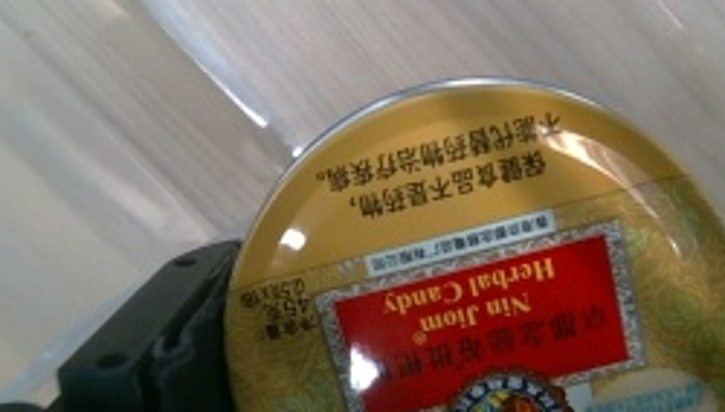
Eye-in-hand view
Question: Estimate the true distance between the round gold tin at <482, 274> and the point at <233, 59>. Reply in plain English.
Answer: The distance separating the round gold tin at <482, 274> and the point at <233, 59> is roughly 0.109 meters.

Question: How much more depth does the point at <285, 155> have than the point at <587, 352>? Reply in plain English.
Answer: The depth offset of the point at <285, 155> relative to the point at <587, 352> is 0.090 meters.

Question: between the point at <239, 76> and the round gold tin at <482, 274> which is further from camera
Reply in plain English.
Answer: Of the point at <239, 76> and the round gold tin at <482, 274>, the more distant from the viewpoint is the point at <239, 76>.

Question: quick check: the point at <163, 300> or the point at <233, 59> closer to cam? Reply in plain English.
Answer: The nearer to the camera, of the point at <163, 300> and the point at <233, 59>, is the point at <163, 300>.

